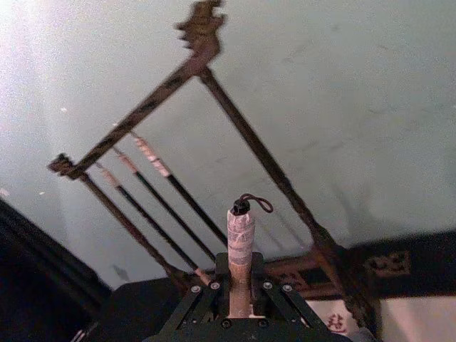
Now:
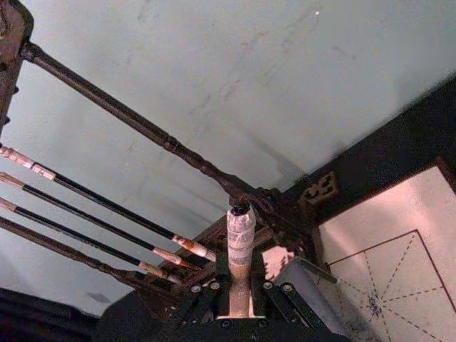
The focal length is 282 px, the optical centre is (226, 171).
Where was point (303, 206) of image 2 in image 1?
[369, 275]
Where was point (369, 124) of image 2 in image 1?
out of view
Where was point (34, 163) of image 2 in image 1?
[157, 158]
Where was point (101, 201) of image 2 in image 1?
[196, 208]
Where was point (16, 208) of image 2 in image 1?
[119, 186]
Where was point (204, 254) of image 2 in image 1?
hidden
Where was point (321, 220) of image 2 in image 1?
[385, 296]
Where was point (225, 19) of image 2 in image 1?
[364, 85]
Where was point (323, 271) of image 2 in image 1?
out of view
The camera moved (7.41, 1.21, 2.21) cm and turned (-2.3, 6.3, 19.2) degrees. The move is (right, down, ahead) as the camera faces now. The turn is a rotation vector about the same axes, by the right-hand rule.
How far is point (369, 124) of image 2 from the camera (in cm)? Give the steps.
Same point in image 1: out of view, so can't triangulate
Depth by eye: about 34.6 cm
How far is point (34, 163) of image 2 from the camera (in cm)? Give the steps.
Same point in image 1: (157, 158)
Lens distortion: small
With the camera's turn undone = (157, 158) rotated by (2.3, -6.3, -19.2) degrees = (121, 176)
Parallax in x = 121 - 34 = 87 px
Pixels from centre = 121 - 226 = -105 px
Depth = (focal length * move right - pixels from centre * move ahead) / parallax = (282 * 7.41 - (-105) * 2.21) / 87 = (2089.62 - (-232.05)) / 87 = 2321.67 / 87 = 26.7 cm
